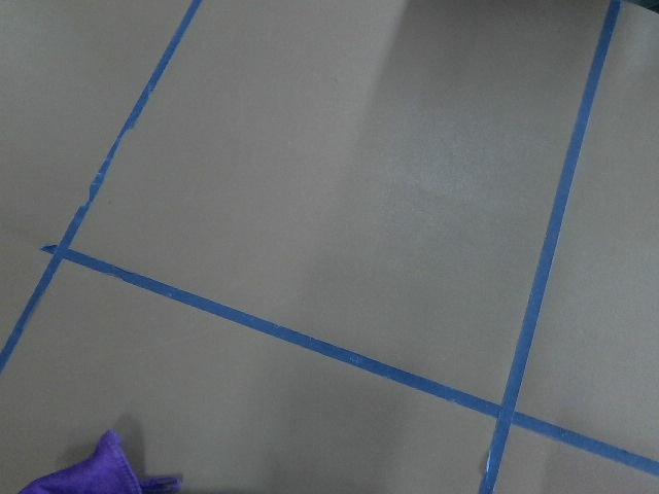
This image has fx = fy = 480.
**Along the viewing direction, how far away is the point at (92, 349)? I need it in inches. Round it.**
I'd say 16 in.

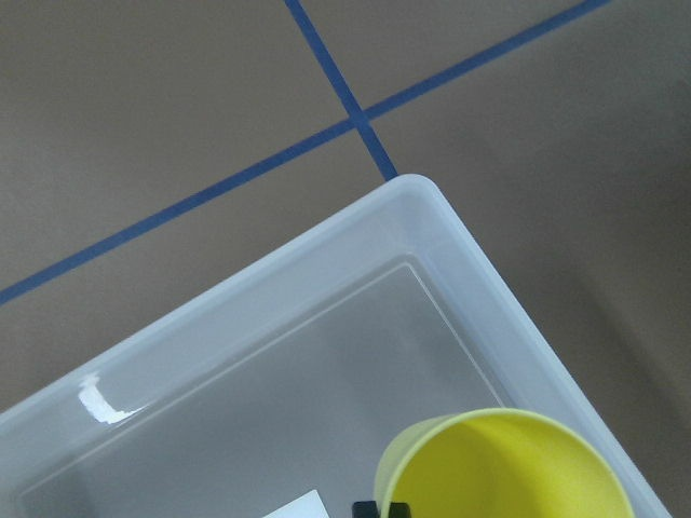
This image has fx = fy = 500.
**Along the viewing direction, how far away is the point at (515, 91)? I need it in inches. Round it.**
I'd say 14 in.

